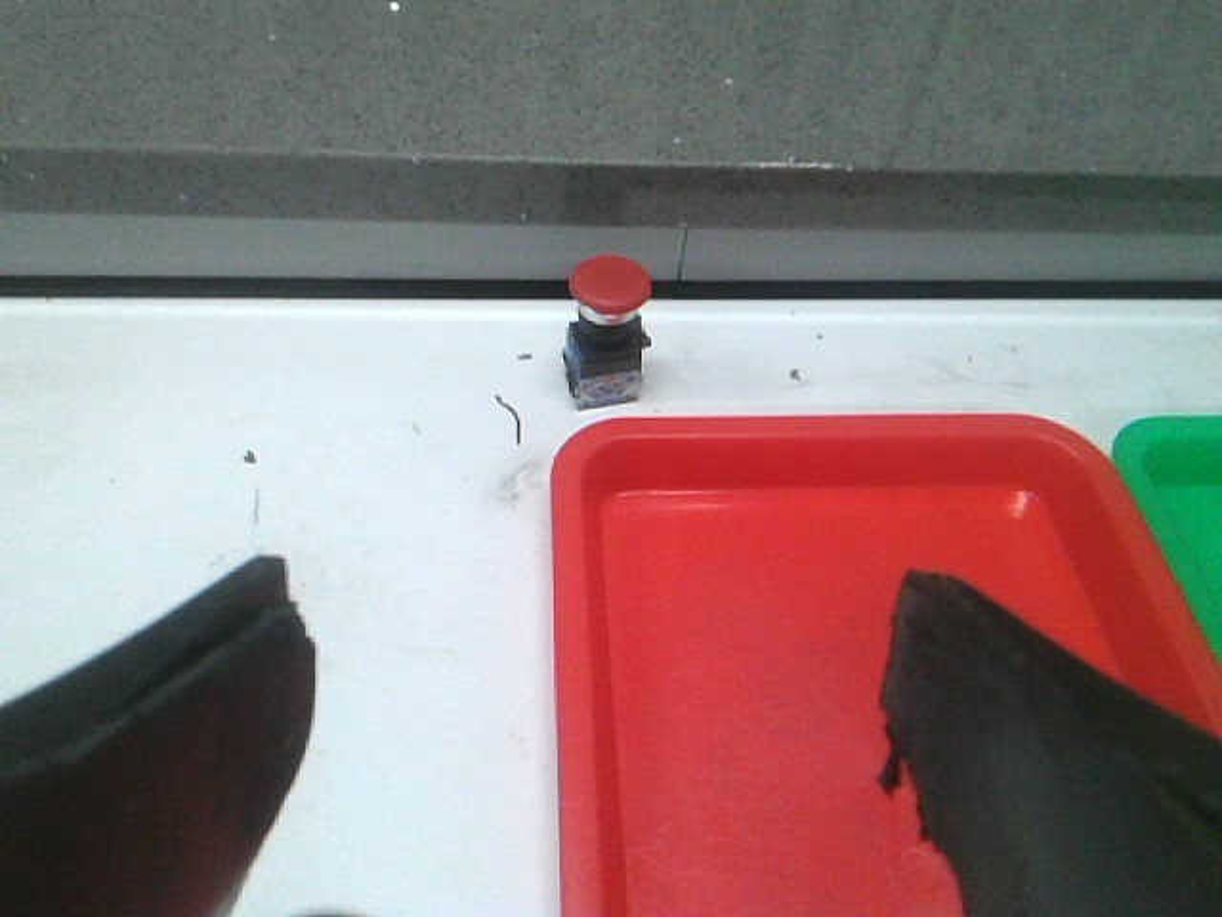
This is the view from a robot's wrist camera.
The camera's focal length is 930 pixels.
Query: How much distance lies between the red tray at <736, 553> and the green tray at <1169, 457>, point to point? Roughly is fine. Write numbers in words.
Result: Two hundred nineteen millimetres
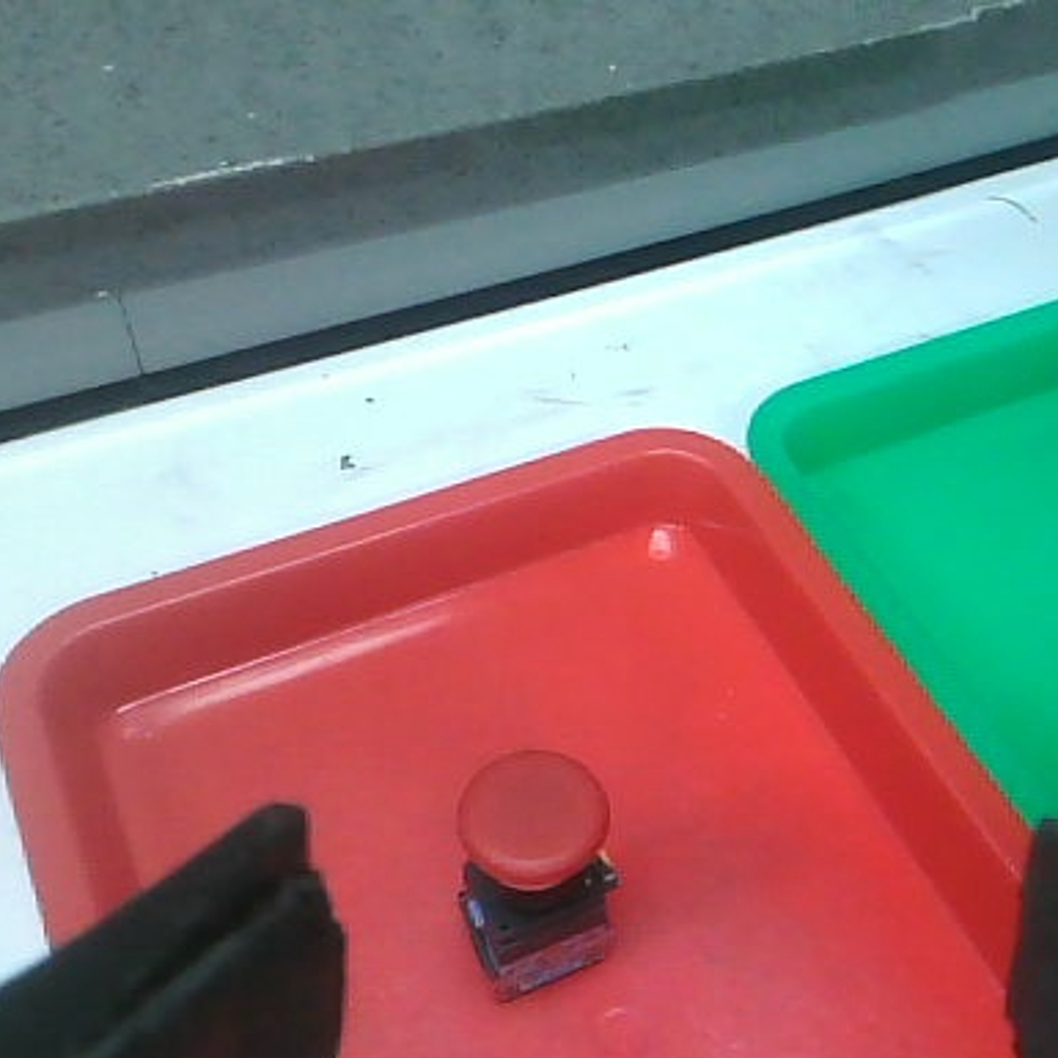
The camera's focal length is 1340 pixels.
Query: How much distance lies between the red button at <537, 812> and the green tray at <1042, 487>, point to point? Roughly is fine. Write numbers in words.
Result: Two hundred eighty-two millimetres
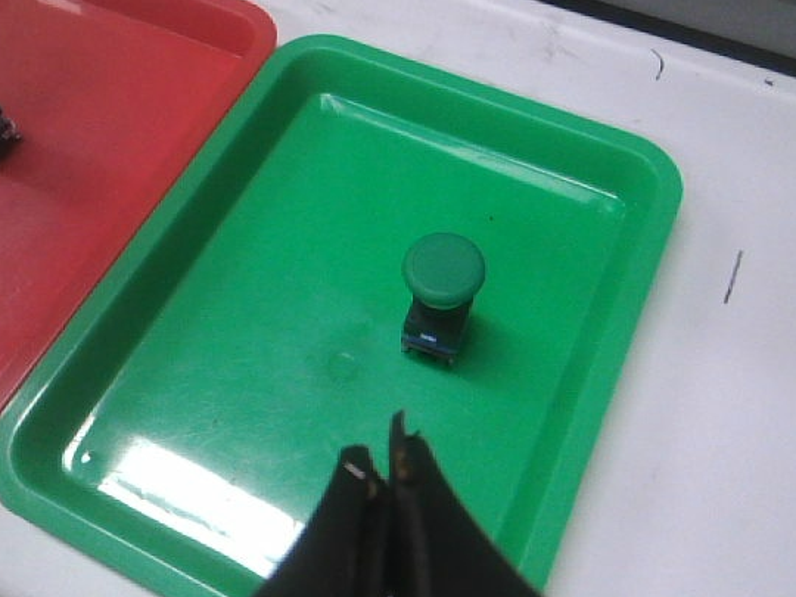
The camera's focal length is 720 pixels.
Query: How much distance lies between the green button at <444, 267> and the green tray at <173, 437>, point to point? Roughly is fine. Write numbers in words.
Result: One hundred sixty-five millimetres
